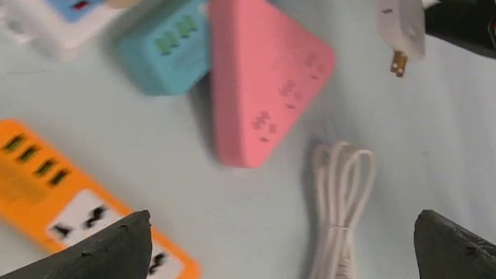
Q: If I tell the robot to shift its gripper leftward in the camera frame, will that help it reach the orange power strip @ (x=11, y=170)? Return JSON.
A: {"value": "yes"}
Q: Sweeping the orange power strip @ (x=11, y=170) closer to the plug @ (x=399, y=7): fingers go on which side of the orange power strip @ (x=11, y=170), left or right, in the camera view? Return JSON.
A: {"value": "left"}
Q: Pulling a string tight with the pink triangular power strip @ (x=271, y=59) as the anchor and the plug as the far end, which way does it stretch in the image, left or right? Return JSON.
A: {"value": "right"}
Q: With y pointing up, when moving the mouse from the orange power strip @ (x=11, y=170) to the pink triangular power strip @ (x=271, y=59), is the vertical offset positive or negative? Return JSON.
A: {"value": "positive"}
